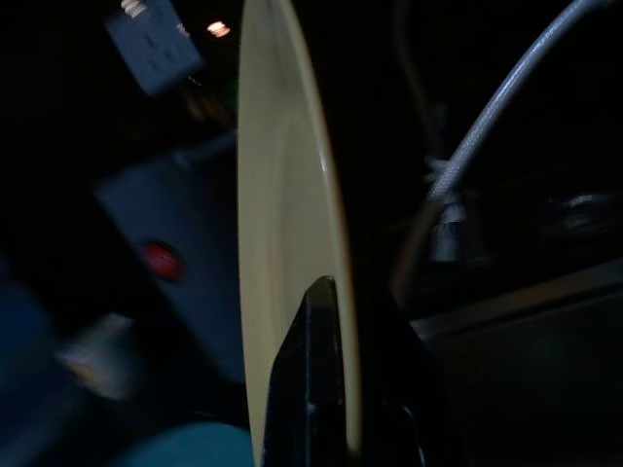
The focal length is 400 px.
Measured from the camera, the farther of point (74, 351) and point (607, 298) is point (74, 351).
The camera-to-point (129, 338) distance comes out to 52.8 cm.
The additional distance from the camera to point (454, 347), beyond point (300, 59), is 28.9 cm.
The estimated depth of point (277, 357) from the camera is 7.5 cm.
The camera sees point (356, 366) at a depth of 6.3 cm.
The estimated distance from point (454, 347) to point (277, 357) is 33.1 cm.
